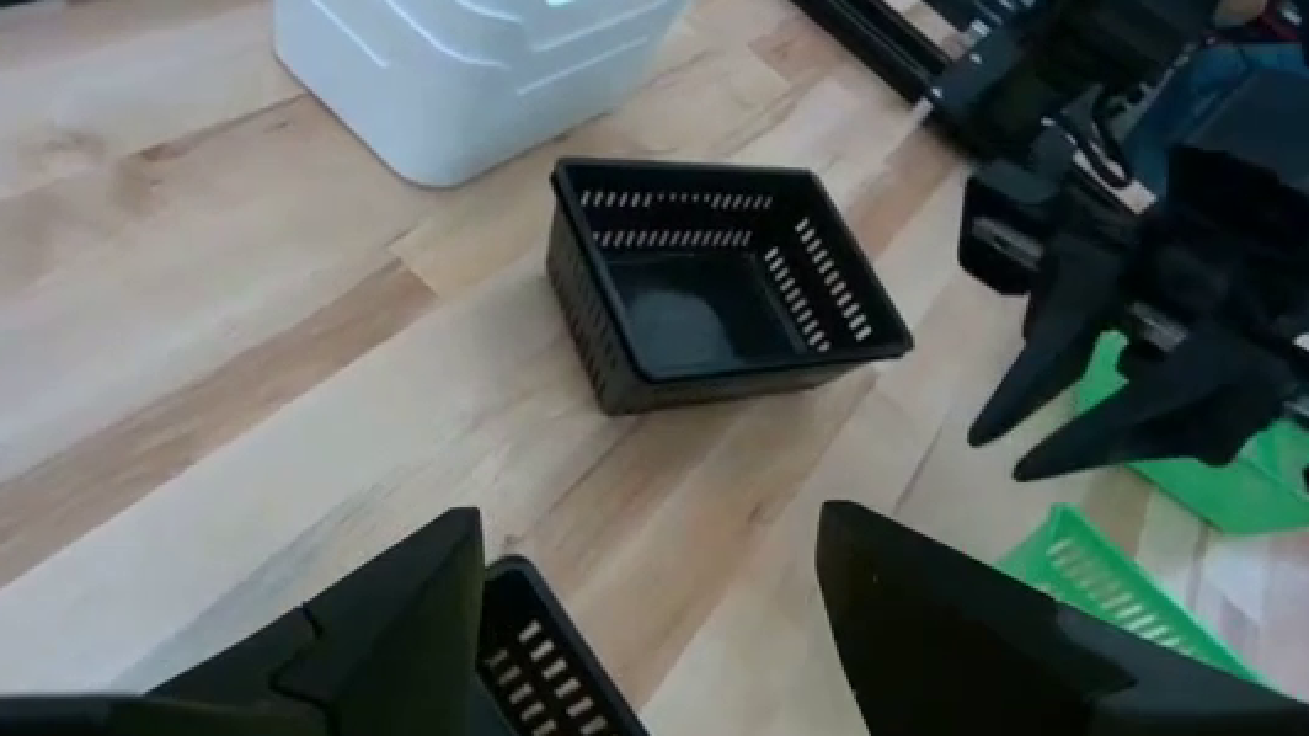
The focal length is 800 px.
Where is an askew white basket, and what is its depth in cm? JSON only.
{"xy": [461, 50], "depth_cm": 32.3}
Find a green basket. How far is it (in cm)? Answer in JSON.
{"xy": [1069, 562], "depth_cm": 37.6}
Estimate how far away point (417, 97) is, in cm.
34.7
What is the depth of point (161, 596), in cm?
25.5
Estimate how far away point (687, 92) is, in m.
0.53
